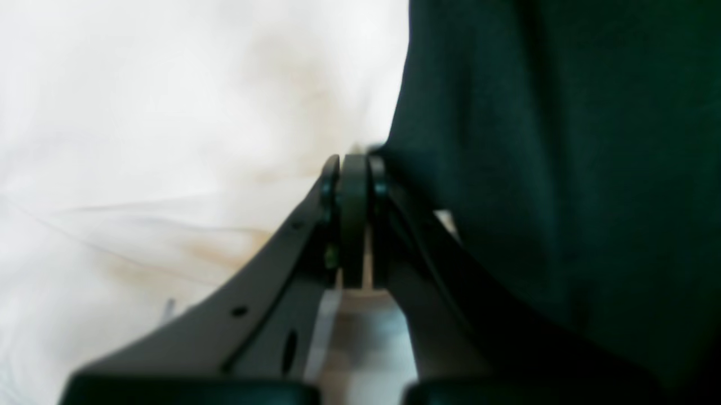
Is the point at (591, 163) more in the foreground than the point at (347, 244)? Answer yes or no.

no

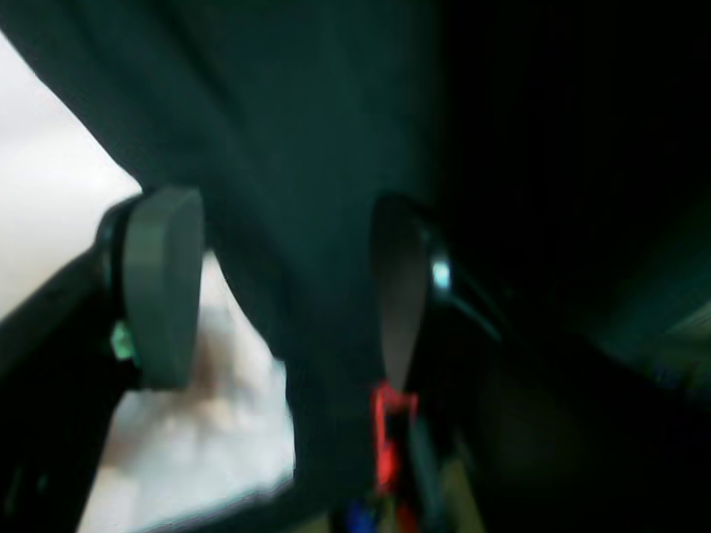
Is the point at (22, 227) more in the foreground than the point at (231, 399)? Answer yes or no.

yes

